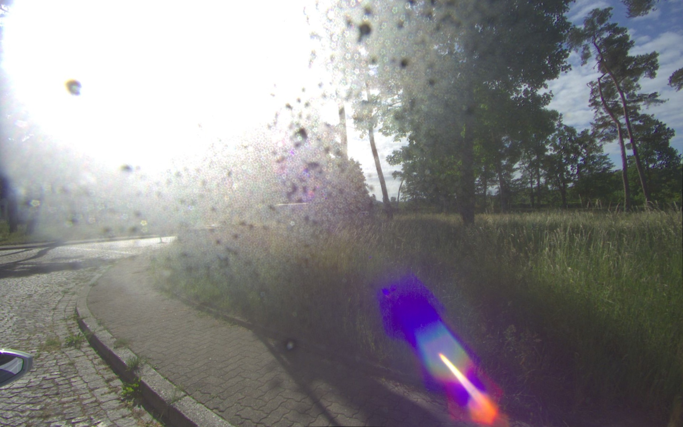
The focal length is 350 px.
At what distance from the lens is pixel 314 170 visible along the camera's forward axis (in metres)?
24.3

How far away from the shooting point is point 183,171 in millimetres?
44493

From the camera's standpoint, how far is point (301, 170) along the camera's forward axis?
46.5ft

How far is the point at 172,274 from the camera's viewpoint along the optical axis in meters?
6.99

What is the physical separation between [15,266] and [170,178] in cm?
3556

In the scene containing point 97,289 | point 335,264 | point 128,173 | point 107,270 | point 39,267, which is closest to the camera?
point 335,264

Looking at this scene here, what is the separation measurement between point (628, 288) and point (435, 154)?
1439cm

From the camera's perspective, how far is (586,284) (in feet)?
10.7

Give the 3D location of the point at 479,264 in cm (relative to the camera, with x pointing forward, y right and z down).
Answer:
(317, 125, 39)

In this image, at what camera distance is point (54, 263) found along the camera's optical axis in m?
11.9

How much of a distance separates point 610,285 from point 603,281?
8 centimetres

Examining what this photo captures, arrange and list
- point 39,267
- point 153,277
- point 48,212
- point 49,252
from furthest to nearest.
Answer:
point 48,212 > point 49,252 > point 39,267 > point 153,277

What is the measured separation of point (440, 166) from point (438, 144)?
4.86 ft

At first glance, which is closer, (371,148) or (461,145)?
(461,145)

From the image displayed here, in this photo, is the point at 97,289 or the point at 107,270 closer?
the point at 97,289

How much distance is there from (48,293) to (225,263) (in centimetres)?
438

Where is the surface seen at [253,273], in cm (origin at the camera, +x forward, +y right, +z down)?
(553, -140, 82)

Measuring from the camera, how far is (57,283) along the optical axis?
8.22 m

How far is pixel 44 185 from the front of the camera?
6075 centimetres

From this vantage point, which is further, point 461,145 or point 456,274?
point 461,145

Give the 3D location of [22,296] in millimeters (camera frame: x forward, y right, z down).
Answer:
(6780, -6205, 1427)

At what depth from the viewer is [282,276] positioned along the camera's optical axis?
18.0ft

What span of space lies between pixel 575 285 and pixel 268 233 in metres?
6.11
